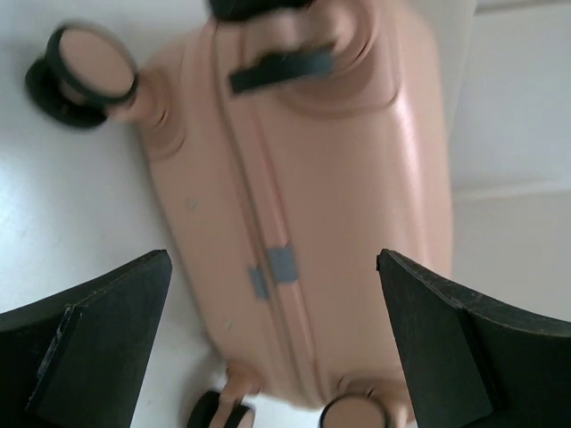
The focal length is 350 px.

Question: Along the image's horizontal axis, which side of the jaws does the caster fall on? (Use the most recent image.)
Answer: Left

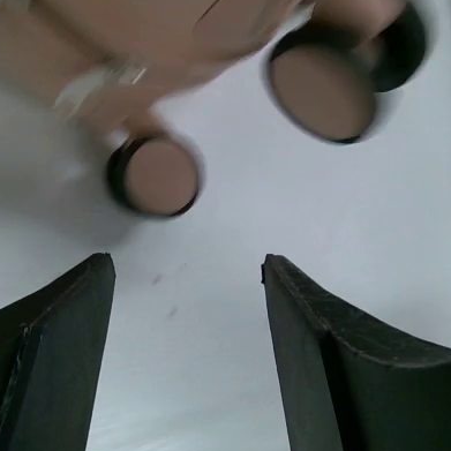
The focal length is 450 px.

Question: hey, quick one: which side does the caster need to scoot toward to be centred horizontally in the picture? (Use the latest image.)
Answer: Left

